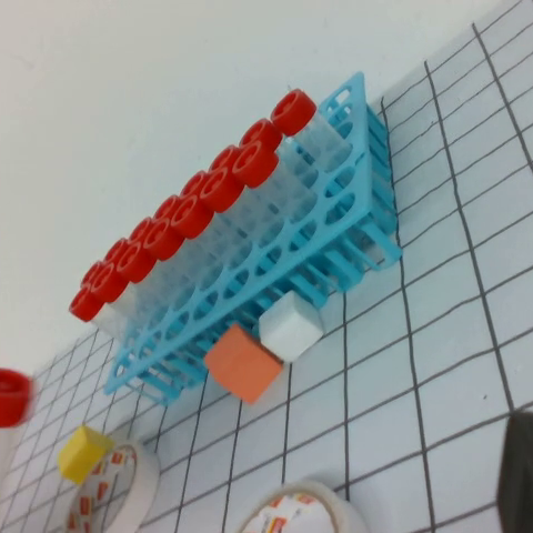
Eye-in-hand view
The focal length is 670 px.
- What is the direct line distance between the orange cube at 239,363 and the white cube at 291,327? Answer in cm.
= 4.4
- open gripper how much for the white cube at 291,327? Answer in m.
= 0.041
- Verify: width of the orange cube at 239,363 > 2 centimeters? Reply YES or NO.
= YES.
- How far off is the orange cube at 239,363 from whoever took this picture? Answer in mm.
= 453
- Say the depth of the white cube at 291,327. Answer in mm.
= 444
